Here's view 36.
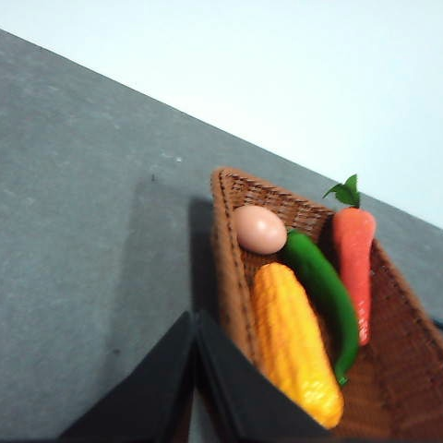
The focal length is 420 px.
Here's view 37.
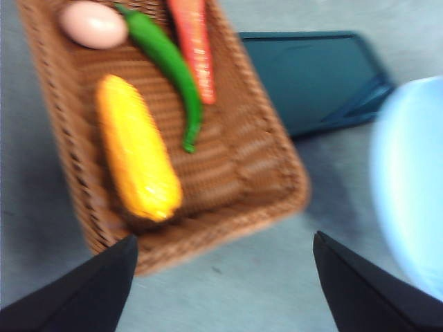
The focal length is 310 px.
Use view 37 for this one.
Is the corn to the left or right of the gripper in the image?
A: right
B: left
B
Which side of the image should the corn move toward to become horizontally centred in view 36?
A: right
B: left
B
